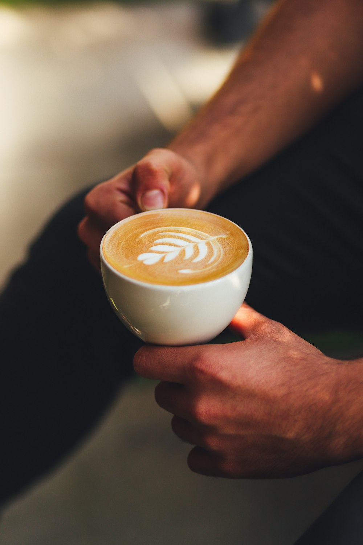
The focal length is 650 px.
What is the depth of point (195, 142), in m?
0.63
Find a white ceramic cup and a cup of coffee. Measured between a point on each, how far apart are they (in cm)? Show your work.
White ceramic cup: pixel (176, 302), depth ≈ 41.1 cm
Cup of coffee: pixel (176, 273), depth ≈ 42.8 cm
Gap across the image ≈ 1.8 cm
Depth gap = 42.8 - 41.1 = 1.7 cm
Distance = √(gap across the image² + depth gap²) = √(1.8² + 1.7²) = 2.5 cm
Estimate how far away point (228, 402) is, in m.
0.43
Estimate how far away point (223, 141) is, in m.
0.63
